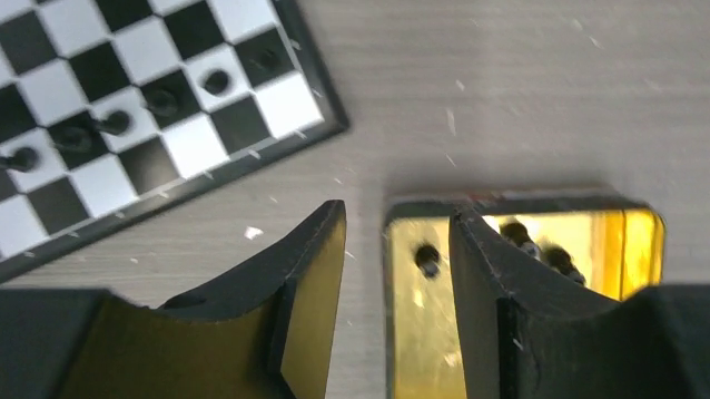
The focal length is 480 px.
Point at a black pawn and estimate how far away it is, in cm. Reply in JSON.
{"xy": [21, 161], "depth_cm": 29.2}
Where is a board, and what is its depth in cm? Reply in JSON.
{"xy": [136, 83], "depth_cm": 29.1}
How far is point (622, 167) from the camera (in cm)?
33.3
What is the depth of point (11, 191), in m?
0.297
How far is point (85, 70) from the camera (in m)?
0.289
